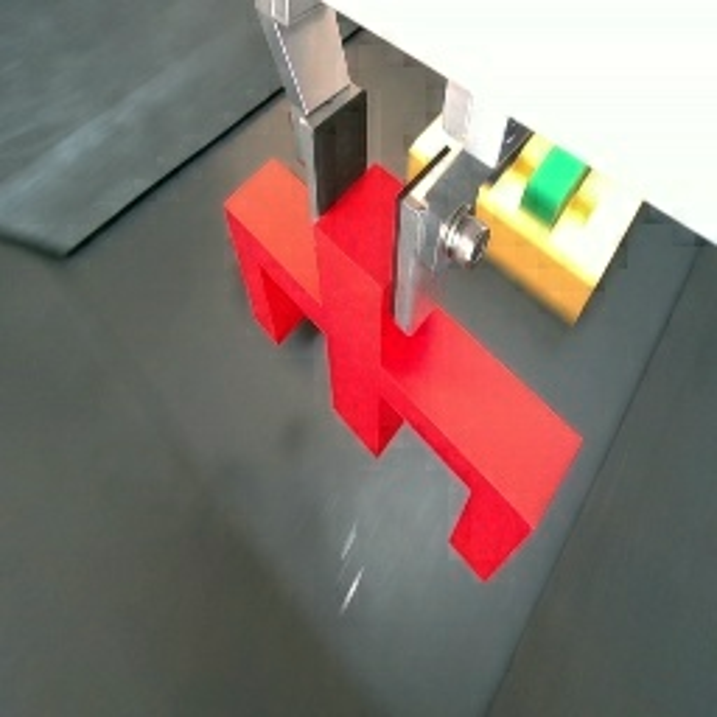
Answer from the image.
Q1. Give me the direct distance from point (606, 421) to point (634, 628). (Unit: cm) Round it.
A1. 17 centimetres

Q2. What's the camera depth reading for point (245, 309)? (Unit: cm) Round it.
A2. 48 centimetres

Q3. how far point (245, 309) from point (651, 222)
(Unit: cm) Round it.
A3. 50 centimetres

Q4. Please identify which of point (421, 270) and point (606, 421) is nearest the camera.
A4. Point (421, 270)

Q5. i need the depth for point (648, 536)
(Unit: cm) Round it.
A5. 34 centimetres

